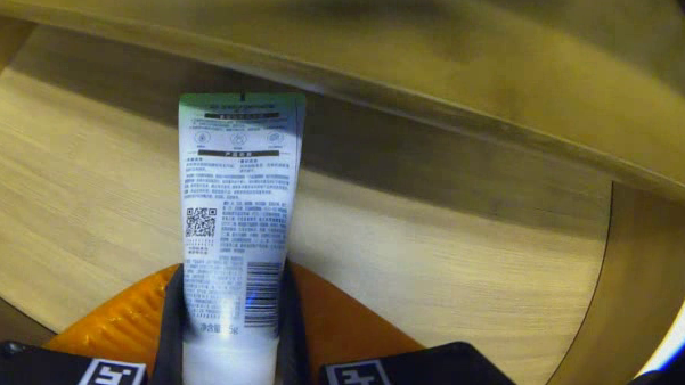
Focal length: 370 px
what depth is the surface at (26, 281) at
About 6.2 inches.
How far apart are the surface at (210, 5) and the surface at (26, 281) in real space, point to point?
About 8.1 inches.
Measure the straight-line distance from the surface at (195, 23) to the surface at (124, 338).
About 4.3 inches.
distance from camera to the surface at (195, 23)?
About 3.8 inches.
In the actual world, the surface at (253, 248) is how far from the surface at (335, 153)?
About 3.9 inches.
